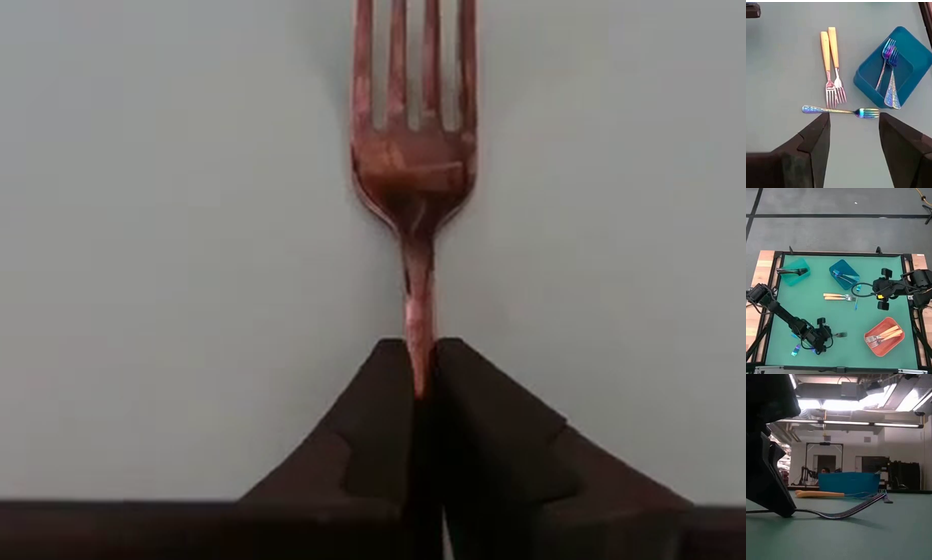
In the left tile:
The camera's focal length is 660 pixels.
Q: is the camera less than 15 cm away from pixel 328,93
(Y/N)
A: Y
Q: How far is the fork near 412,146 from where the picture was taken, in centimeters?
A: 11.1 cm
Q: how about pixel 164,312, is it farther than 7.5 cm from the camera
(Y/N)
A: Y
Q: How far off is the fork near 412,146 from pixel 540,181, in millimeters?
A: 23 mm
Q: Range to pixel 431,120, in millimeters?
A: 113 mm
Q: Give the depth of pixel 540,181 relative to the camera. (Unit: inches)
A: 4.5 in
